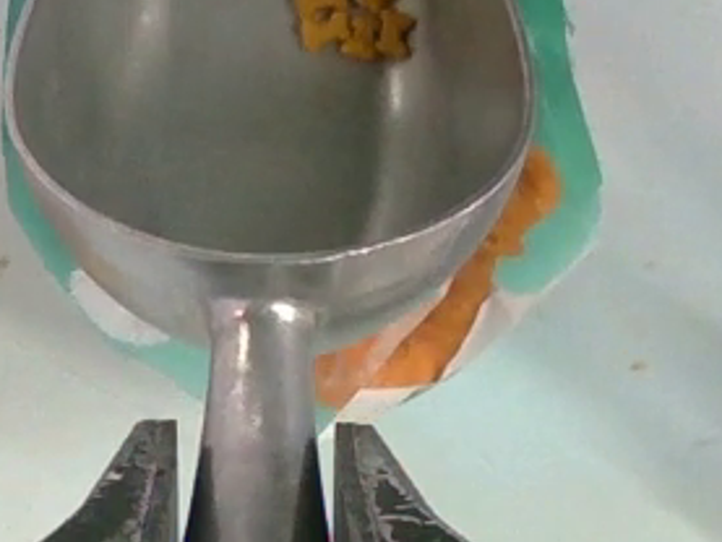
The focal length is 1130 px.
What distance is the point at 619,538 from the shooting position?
470mm

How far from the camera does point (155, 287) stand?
162 mm

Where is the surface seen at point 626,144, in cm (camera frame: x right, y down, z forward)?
(13.7, -6.5, 59.9)

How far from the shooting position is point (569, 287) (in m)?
0.544

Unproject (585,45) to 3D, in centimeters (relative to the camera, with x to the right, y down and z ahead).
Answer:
(12.4, -12.6, 64.4)

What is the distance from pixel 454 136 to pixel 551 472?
315mm

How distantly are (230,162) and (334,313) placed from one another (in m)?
0.050

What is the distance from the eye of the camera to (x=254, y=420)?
137 millimetres

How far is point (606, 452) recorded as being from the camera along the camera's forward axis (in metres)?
0.493

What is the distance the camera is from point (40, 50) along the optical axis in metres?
0.188

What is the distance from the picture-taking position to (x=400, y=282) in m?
0.169

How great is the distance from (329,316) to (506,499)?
33.7 cm

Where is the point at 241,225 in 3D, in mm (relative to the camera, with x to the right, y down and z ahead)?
(-21, -8, 195)

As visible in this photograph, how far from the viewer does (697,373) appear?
0.516 m

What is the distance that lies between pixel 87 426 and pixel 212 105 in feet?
1.069

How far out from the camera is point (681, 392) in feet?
1.672
